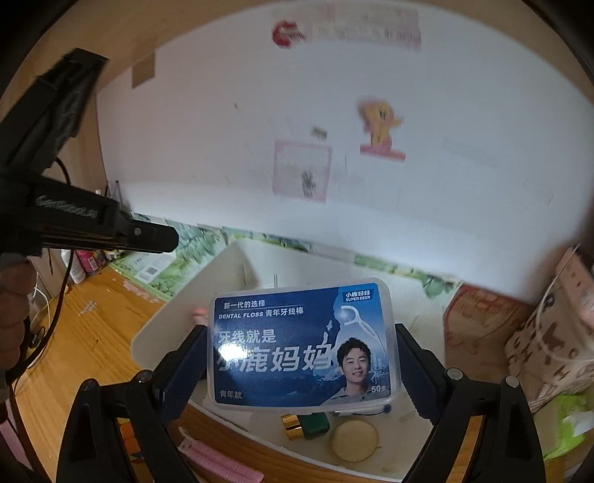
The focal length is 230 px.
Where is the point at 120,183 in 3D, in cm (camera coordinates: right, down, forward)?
(-43.7, -19.1, 40.5)

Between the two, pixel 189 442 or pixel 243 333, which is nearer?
pixel 243 333

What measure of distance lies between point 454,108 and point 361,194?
15.3 cm

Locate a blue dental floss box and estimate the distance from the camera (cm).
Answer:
[301, 346], 9.4 cm

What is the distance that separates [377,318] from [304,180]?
0.709 feet

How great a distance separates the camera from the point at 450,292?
0.878 feet

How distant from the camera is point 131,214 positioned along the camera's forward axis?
44.8 centimetres

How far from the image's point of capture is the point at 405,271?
28.0 centimetres

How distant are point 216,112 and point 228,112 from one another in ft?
0.07

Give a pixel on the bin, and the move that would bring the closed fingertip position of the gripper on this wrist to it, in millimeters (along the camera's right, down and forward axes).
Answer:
[163, 327], offset (-167, 42, 105)

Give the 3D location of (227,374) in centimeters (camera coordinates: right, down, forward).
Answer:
(-3.3, 5.1, 9.2)

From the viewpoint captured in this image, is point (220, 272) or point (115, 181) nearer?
point (220, 272)

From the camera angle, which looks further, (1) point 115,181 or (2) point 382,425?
(1) point 115,181

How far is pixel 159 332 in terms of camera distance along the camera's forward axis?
0.748 feet

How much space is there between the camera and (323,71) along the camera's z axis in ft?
0.60

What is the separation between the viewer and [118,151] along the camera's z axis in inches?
13.82

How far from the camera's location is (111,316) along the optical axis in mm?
312

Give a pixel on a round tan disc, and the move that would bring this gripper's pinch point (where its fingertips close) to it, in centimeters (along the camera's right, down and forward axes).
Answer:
(355, 440), offset (5.6, 15.0, 5.2)

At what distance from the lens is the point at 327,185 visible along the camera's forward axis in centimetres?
26.2

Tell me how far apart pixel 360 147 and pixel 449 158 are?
0.10m
